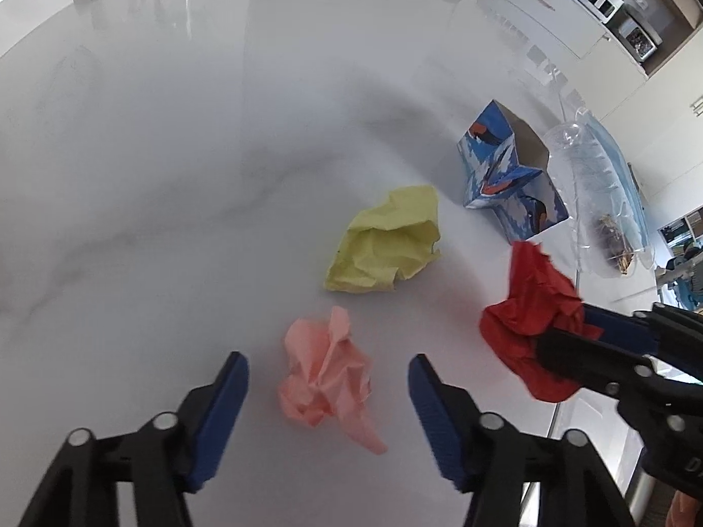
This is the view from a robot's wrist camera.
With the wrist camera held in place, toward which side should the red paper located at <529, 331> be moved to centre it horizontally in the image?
Left.
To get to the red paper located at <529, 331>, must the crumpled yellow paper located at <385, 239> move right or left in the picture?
Right.
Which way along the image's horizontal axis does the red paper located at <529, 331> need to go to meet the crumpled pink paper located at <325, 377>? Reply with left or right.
Left.
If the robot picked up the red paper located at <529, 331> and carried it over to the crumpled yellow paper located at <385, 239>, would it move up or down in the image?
Up.
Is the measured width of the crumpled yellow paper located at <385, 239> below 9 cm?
Yes.
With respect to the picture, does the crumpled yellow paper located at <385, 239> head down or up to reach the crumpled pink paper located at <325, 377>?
Down.
